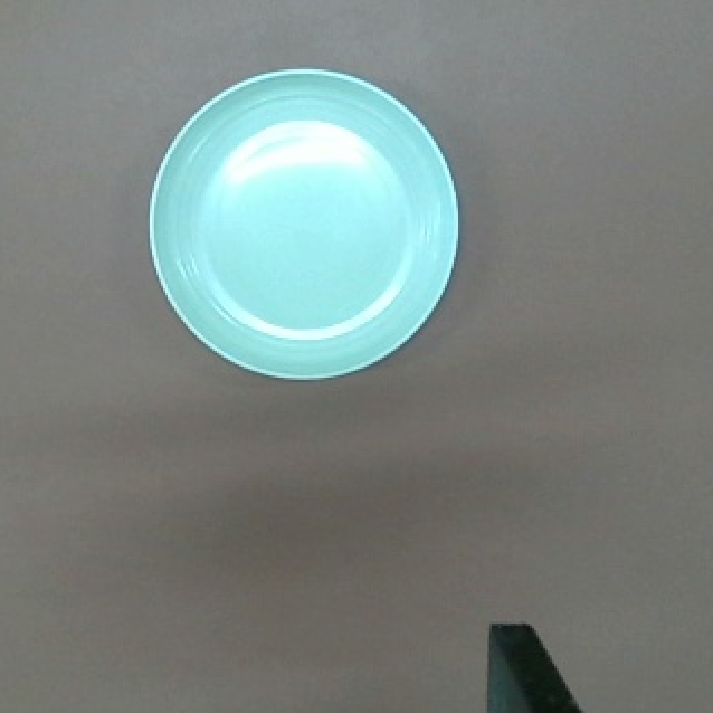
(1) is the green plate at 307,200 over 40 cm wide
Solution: no
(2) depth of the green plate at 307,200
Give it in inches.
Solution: 22.3
